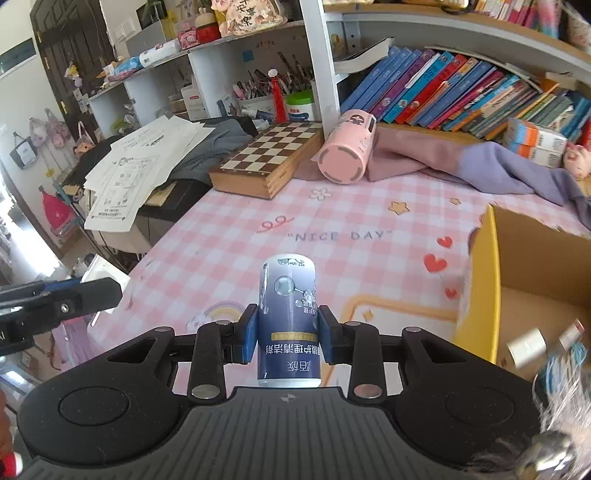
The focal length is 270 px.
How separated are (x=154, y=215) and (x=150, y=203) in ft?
0.107

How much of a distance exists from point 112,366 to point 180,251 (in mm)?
406

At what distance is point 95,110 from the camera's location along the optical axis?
987 mm

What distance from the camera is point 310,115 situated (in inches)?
25.35

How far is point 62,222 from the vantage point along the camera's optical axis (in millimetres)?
1761

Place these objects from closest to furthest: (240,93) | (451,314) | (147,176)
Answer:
1. (451,314)
2. (147,176)
3. (240,93)

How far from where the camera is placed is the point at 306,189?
19.63 inches

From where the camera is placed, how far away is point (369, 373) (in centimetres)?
6.3

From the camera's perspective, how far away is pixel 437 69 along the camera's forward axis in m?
0.424

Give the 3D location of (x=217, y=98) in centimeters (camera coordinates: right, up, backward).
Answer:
(-21.7, 46.8, -76.7)

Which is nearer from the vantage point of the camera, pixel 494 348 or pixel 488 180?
pixel 494 348

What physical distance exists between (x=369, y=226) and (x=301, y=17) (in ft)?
1.635

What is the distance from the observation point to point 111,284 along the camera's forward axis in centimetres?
13.7

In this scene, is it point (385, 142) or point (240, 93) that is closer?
point (385, 142)

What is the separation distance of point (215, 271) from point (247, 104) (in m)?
0.597

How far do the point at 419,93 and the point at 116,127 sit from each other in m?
1.277

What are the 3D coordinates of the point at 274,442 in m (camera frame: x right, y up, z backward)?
(-0.002, -0.035, -0.040)

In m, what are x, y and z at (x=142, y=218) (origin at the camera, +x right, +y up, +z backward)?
(-0.361, 0.069, -0.626)

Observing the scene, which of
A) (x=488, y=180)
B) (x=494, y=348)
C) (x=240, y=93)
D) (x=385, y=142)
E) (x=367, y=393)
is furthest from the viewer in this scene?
(x=240, y=93)

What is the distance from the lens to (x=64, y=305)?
0.112 meters

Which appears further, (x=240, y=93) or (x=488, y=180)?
(x=240, y=93)

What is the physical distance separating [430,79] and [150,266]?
663mm

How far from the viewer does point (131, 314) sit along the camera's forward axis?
1.180ft
